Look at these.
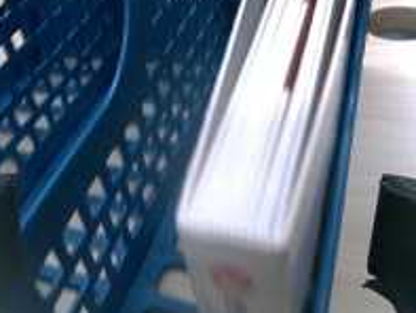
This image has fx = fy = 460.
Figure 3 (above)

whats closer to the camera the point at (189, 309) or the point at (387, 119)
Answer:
The point at (189, 309).
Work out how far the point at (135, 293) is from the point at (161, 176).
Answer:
~5.8cm.
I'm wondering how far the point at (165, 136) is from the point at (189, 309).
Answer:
~8.2cm.
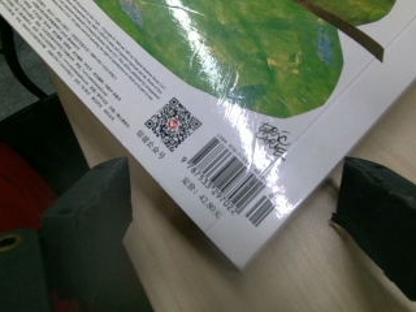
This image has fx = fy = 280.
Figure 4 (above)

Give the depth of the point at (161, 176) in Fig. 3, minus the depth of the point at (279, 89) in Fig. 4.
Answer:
12.5cm.
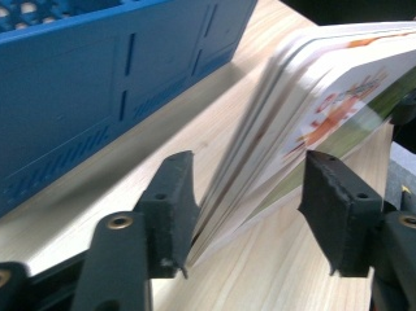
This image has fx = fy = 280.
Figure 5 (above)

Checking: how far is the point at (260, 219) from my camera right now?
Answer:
~18.3cm.
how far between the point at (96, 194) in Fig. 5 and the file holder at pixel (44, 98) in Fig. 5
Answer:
~6.6cm.
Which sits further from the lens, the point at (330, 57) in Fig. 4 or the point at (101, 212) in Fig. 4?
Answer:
The point at (330, 57) in Fig. 4.
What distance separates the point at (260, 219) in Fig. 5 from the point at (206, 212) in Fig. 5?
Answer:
~9.2cm.
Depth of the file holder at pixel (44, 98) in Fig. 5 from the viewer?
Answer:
~11.3cm.
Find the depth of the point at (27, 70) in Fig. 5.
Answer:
~9.8cm.
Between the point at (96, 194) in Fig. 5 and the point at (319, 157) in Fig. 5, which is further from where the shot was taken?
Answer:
The point at (96, 194) in Fig. 5.
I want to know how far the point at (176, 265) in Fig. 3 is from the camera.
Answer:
~21.6cm.
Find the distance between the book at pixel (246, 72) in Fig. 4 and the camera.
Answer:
~10.5cm.
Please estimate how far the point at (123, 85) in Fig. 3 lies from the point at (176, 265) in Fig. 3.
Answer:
~9.0cm.
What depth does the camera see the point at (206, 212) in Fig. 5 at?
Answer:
~10.0cm.
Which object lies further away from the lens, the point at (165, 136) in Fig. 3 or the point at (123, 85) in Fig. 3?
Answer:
The point at (165, 136) in Fig. 3.
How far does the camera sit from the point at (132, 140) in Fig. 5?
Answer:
~19.3cm.
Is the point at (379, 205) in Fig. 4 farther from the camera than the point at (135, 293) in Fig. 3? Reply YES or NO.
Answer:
NO.
